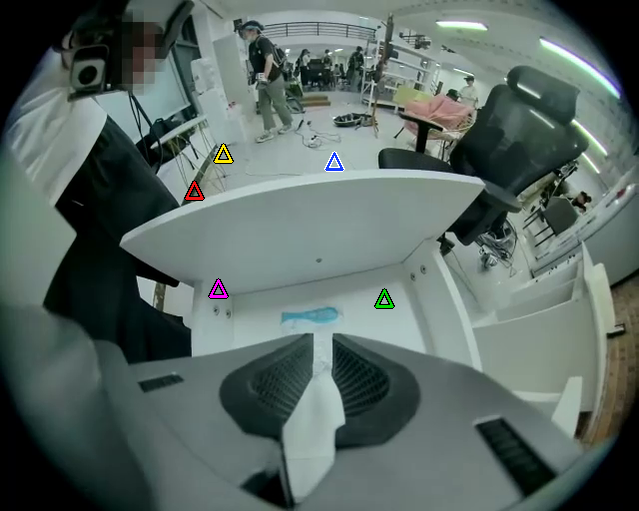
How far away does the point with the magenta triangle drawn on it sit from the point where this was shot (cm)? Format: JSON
{"result_cm": 19.8}
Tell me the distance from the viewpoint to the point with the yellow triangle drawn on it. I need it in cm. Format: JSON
{"result_cm": 156.0}
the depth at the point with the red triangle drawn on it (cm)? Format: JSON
{"result_cm": 130.3}
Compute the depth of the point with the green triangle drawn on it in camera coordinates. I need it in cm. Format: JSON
{"result_cm": 24.0}
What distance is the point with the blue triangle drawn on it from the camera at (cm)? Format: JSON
{"result_cm": 137.4}
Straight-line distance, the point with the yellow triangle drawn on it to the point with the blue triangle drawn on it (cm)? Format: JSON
{"result_cm": 152.8}
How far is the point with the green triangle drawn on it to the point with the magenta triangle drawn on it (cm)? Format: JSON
{"result_cm": 26.7}
